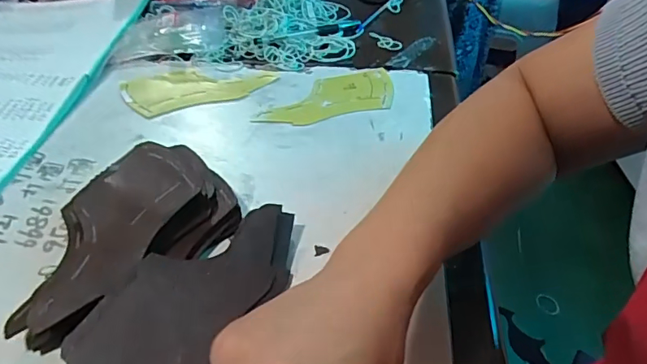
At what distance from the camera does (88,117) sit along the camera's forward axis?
0.462 m

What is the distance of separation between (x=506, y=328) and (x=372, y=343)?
1059mm

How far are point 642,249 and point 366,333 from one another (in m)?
0.151

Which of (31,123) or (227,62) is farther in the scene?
(227,62)

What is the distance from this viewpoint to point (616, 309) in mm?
1152

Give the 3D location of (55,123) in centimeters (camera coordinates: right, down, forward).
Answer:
(-25.4, -5.6, 45.5)

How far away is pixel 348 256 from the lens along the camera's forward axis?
0.236 metres

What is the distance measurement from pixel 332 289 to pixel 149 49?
42.0cm

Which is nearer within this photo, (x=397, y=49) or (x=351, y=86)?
(x=351, y=86)

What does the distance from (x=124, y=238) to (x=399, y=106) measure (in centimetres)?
27.5

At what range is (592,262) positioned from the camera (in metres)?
1.153

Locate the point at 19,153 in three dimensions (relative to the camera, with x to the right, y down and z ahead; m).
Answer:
(-0.269, -0.025, 0.425)

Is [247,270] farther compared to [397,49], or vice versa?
[397,49]

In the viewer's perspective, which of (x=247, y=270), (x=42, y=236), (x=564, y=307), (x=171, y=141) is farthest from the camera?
(x=564, y=307)

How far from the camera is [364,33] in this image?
590 millimetres

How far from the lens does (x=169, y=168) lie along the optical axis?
364 mm

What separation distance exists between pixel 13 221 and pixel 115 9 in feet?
1.116

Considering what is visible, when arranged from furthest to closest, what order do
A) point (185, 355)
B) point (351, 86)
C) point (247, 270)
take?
point (351, 86), point (247, 270), point (185, 355)

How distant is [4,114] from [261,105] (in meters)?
0.245

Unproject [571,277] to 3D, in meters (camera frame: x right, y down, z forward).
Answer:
(0.609, 0.235, 1.165)

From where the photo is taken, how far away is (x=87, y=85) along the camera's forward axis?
49.9cm

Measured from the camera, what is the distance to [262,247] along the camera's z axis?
327 mm

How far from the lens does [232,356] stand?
0.185 meters
